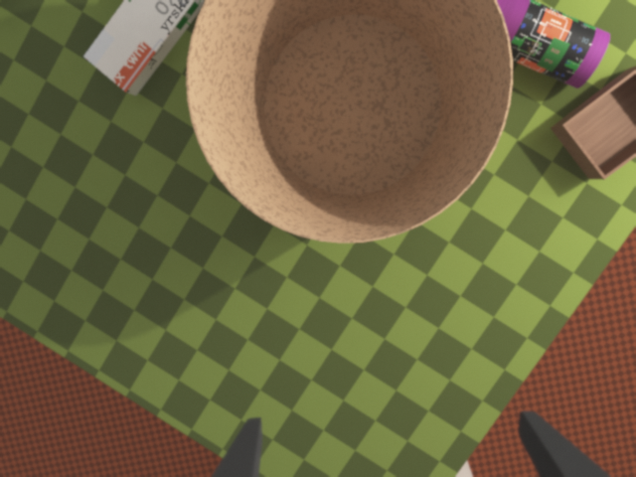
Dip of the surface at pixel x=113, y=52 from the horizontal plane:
0 degrees
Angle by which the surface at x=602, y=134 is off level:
0 degrees
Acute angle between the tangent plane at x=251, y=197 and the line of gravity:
8 degrees
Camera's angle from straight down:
8 degrees
